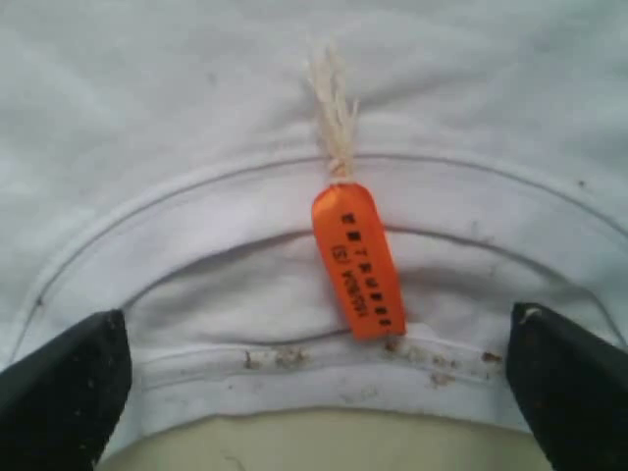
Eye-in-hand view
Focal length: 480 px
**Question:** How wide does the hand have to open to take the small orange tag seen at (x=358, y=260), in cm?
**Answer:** 1.5 centimeters

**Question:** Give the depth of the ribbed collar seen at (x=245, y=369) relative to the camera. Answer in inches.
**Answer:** 5.3 inches

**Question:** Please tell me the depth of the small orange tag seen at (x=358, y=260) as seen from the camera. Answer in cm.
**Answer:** 10.8 centimeters

